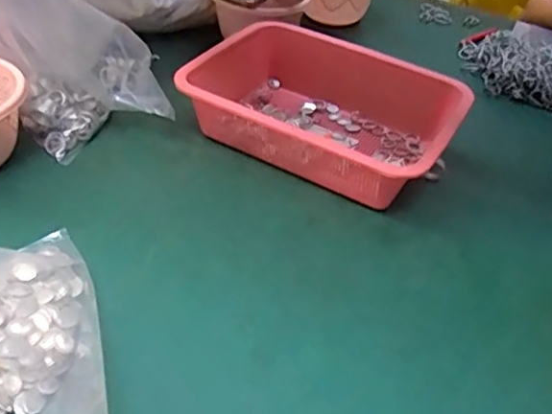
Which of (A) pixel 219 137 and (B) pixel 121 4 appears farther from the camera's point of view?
(B) pixel 121 4

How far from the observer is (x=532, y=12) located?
113.5 cm

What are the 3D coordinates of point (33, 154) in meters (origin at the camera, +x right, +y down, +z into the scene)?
(-0.272, -0.059, 0.667)

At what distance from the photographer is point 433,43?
1001 mm

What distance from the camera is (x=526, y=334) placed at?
20.97 inches

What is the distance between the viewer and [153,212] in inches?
23.82

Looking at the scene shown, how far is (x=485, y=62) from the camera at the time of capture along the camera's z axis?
917 millimetres

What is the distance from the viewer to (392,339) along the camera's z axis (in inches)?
20.43

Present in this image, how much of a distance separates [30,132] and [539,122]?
0.672 meters

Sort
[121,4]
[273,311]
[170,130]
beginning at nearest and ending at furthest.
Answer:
1. [273,311]
2. [170,130]
3. [121,4]

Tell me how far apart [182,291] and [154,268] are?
0.120 ft

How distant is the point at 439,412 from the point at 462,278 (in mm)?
153

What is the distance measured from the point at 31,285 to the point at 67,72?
1.060ft

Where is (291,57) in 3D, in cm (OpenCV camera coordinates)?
(2.1, -20.6, 80.8)

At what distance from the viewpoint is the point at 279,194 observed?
65.3 cm

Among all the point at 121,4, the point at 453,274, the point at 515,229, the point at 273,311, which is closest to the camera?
the point at 273,311

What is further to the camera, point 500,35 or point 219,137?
point 500,35

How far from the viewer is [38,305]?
491 millimetres

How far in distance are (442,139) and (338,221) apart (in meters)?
0.140

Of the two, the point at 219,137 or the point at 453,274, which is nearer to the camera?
the point at 453,274

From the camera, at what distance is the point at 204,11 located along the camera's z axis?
902 mm

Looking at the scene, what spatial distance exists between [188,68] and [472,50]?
50.3 centimetres

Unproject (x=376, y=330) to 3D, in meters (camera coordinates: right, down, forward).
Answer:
(0.088, 0.107, 0.524)
